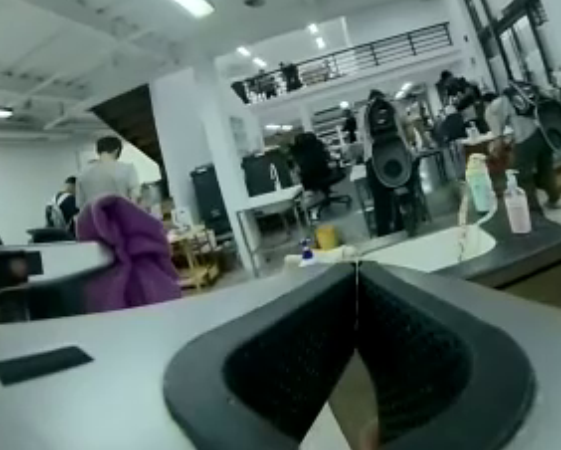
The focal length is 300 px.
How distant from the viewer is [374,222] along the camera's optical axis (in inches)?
116.89

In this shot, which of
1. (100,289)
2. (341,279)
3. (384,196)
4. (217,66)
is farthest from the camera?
(217,66)

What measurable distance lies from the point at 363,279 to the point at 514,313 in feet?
0.167

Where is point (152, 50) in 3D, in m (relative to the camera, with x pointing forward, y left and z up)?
(3.044, 1.572, 1.840)

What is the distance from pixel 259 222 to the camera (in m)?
3.961

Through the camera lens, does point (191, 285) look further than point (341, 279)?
Yes

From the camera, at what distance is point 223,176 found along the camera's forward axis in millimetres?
3656

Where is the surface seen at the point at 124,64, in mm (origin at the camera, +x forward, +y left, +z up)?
(3528, 2168, 1909)

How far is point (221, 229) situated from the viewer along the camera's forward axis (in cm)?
422.4

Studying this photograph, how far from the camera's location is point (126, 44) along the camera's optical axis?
106.62 inches

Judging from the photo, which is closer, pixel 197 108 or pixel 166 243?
pixel 166 243

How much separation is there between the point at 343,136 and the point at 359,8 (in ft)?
5.806

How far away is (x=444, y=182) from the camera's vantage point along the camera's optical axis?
3.300 m

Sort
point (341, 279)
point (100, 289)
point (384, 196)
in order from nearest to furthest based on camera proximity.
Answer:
point (341, 279), point (100, 289), point (384, 196)

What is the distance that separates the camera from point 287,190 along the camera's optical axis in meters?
3.591

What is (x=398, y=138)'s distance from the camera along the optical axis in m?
2.313

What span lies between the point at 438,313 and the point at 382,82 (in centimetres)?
427.2

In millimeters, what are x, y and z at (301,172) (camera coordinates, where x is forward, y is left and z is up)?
(4160, -275, 712)

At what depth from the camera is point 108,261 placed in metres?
0.264

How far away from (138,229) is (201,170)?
3.997m

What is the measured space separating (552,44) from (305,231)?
459.4 cm

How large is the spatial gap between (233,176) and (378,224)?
1.777 m

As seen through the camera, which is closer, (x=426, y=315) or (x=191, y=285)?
(x=426, y=315)
